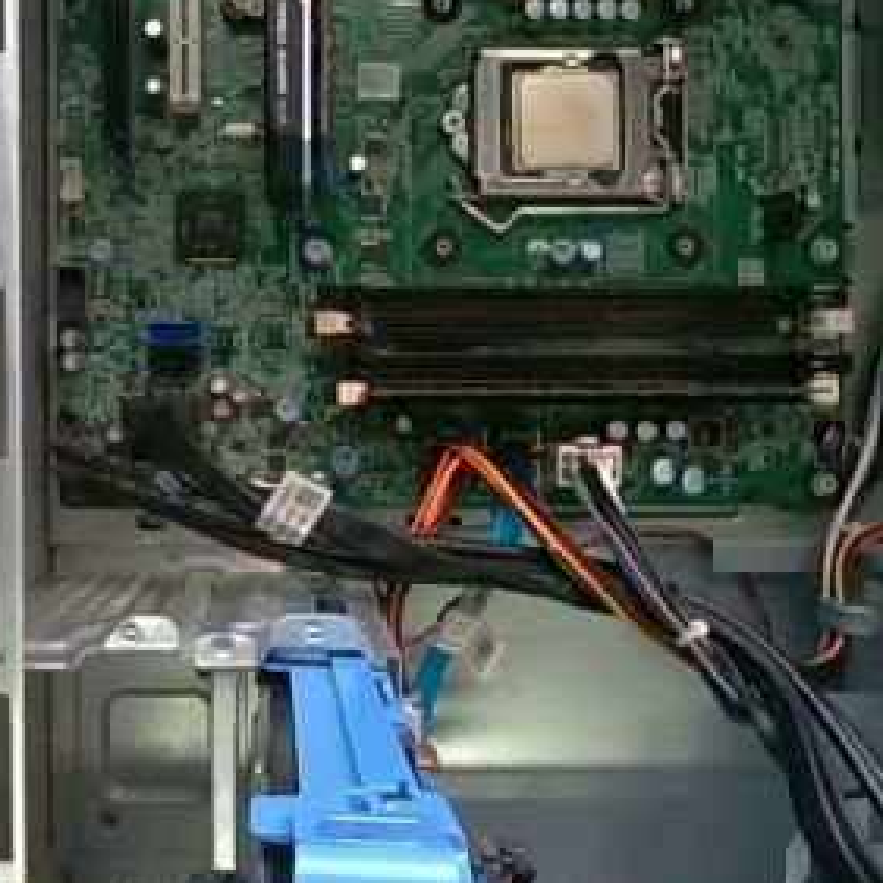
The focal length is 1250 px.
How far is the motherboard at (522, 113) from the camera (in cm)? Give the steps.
Physical span ≈ 24.4 cm
Edge pixels: (59, 116), (841, 111)
Span in the image = √((841 − 59)² + (116 − 111)²) = 782 px
Depth = focal length × physical span ÷ span in the image = 1250 × 24.4 ÷ 782 = 39.0 cm
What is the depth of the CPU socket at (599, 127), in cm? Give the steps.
Physical span ≈ 7.3 cm
Edge pixels: (447, 127), (683, 127)
Span in the image = 683 − 447 = 236 px
Depth = focal length × physical span ÷ span in the image = 1250 × 7.3 ÷ 236 = 38.7 cm
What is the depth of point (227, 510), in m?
0.331
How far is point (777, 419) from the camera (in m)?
0.388
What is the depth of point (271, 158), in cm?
32.0
